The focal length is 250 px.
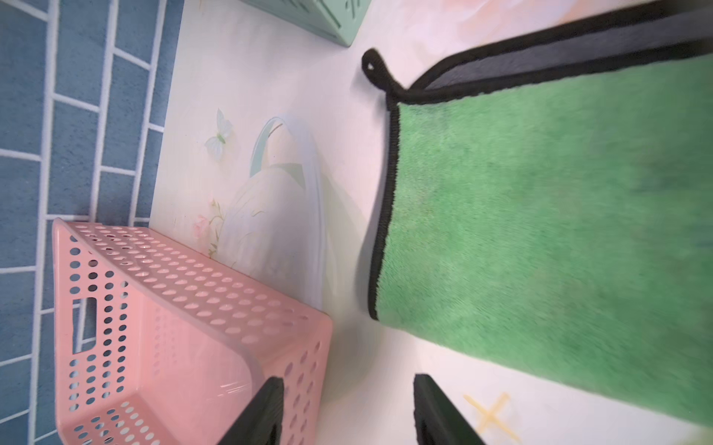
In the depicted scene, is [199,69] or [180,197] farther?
[180,197]

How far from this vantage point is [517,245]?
0.13 m

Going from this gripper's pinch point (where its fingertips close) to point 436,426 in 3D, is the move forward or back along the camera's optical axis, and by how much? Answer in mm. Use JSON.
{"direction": "back", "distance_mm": 27}

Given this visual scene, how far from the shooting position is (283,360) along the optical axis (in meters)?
0.14

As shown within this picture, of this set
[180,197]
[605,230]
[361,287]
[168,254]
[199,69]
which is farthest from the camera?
[180,197]

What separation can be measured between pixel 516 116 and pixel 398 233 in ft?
0.28

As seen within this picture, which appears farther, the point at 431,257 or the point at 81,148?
the point at 81,148

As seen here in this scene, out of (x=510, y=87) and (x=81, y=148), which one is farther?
(x=81, y=148)

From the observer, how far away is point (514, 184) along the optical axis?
130 mm

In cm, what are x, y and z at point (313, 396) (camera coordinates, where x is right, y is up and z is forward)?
(-2.8, -11.5, 18.4)

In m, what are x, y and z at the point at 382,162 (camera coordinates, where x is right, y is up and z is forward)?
(0.021, 0.042, 0.167)

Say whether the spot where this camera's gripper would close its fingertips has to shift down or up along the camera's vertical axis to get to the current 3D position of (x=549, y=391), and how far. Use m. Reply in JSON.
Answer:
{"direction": "down", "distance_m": 0.028}

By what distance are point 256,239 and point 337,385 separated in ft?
0.45

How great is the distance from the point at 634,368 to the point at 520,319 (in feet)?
0.15

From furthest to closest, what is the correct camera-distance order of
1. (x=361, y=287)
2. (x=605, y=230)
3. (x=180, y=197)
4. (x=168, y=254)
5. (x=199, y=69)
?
(x=180, y=197)
(x=199, y=69)
(x=168, y=254)
(x=361, y=287)
(x=605, y=230)

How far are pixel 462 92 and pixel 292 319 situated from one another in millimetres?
170

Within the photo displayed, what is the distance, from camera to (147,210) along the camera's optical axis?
1.086ft

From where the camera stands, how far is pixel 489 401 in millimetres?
142

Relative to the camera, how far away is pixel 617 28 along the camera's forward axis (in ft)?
0.36

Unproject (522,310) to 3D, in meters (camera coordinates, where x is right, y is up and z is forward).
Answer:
(0.090, -0.039, 0.131)

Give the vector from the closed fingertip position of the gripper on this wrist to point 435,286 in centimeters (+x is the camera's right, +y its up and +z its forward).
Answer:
(5.1, 1.9, 5.5)

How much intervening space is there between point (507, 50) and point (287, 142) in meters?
0.16

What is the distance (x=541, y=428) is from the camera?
0.13 meters

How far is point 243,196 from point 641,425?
29.2 centimetres

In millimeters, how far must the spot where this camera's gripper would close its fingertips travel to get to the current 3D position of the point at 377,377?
94

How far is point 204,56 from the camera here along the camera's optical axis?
10.48 inches

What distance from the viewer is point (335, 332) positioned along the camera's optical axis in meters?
0.19
